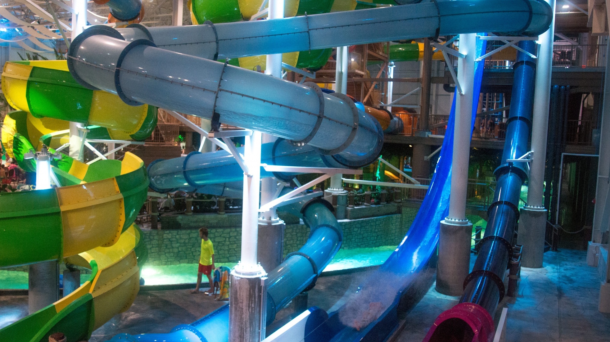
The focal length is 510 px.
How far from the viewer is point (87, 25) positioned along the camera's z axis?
688 centimetres

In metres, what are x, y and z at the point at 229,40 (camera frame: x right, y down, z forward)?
(-0.77, -1.33, 5.13)

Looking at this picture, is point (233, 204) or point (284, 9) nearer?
point (284, 9)

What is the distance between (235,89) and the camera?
3.93 m

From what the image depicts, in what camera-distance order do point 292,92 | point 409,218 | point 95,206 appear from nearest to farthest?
point 292,92 < point 95,206 < point 409,218

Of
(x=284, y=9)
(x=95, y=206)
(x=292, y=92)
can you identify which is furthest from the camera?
(x=284, y=9)

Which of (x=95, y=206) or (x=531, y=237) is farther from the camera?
(x=531, y=237)

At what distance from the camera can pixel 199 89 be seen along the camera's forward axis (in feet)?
12.7

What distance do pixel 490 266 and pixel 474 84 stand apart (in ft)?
13.9

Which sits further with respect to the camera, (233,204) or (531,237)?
(233,204)

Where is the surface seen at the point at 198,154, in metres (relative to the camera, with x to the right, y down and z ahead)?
(-1.59, -0.25, 7.49)

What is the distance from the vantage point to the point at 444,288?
7502 mm

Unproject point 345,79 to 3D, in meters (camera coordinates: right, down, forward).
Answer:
(0.78, -1.75, 9.73)

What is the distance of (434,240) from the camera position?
8.30m

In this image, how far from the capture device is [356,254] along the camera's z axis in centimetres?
1300

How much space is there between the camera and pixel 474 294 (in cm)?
548

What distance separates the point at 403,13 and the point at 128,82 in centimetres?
326

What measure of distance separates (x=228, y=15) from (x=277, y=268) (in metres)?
3.33

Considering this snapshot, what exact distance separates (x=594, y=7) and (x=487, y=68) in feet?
29.4

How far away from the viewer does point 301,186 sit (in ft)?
18.1

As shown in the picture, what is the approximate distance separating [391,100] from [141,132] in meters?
12.0

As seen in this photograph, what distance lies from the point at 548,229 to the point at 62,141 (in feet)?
32.0

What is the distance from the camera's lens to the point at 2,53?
30842mm
